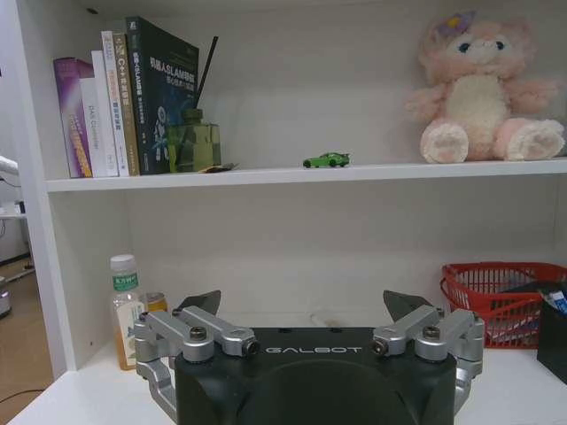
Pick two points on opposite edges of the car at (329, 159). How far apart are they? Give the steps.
Real size ≈ 8.1 cm
Edges: (303, 161), (349, 159)
Size in pixels = √((349 - 303)² + (161 - 159)²) = 46 px
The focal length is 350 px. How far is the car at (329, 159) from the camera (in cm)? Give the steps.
Distance = focal length × real size / size in pixels = 350 × 8.1 / 46 = 61.6 cm
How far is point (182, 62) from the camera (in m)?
0.69
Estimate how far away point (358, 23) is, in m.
0.71
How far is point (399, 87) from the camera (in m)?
0.72
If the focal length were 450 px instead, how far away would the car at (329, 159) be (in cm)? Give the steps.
Distance = focal length × real size / size in pixels = 450 × 8.1 / 46 = 79.2 cm
